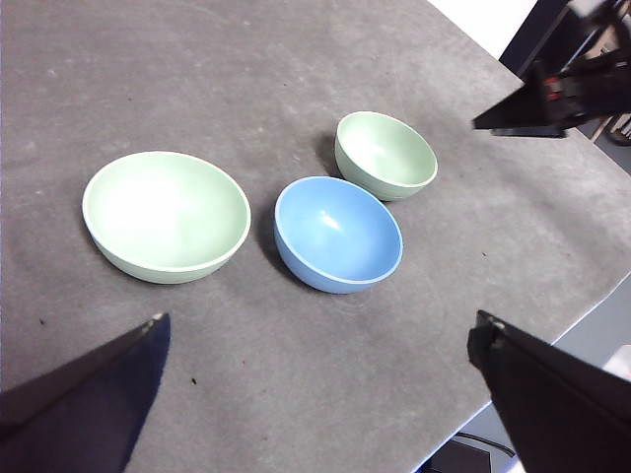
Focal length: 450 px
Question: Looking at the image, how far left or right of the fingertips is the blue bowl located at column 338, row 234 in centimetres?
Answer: 1.8 cm to the right

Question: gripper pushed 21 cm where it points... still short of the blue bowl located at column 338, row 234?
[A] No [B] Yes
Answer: B

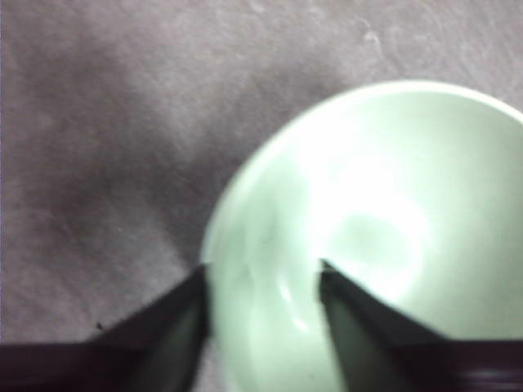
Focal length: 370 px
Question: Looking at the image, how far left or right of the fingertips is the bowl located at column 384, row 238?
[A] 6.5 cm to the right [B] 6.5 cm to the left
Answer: A

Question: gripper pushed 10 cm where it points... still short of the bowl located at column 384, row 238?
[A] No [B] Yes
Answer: A

